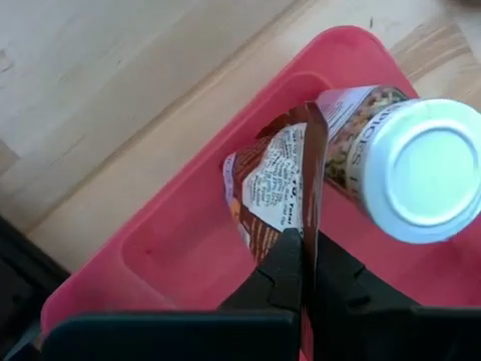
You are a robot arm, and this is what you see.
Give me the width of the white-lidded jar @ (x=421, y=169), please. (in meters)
About 0.042 m, judging by the image.
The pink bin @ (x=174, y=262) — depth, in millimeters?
It's about 208 mm away.
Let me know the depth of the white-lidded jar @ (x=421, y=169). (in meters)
Depth: 0.093 m.
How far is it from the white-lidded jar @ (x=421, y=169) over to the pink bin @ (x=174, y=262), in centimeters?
About 16.4 cm apart.
